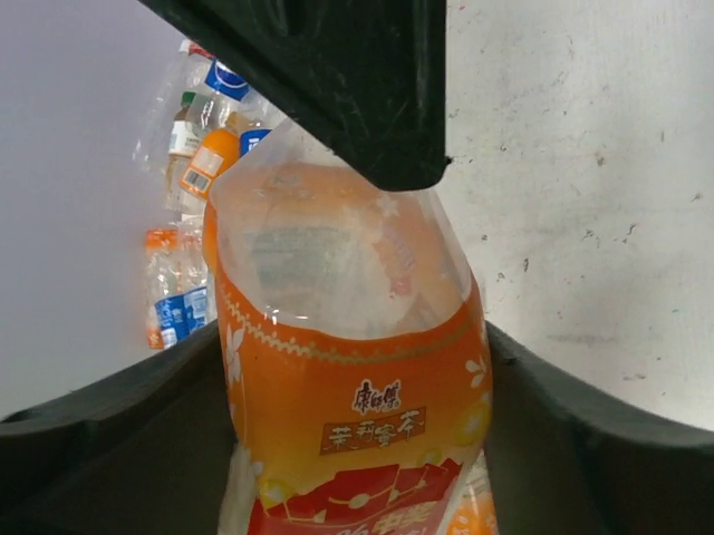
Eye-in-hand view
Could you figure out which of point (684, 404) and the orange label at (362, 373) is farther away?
Point (684, 404).

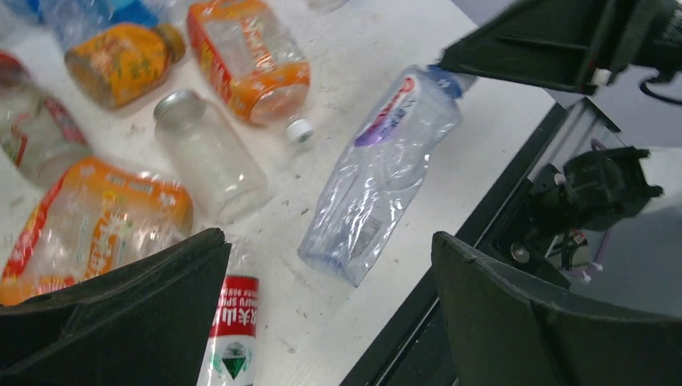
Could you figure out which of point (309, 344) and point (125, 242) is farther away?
Point (309, 344).

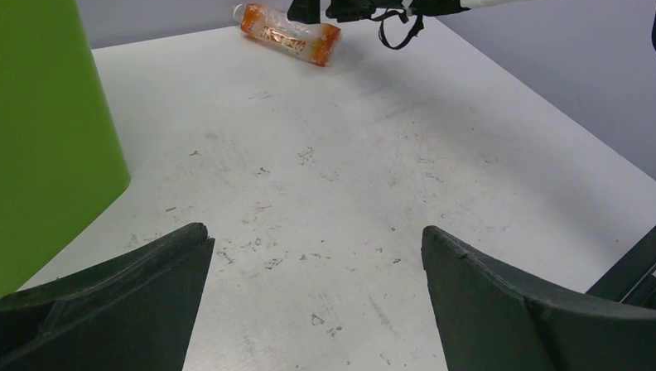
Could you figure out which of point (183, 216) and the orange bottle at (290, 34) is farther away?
The orange bottle at (290, 34).

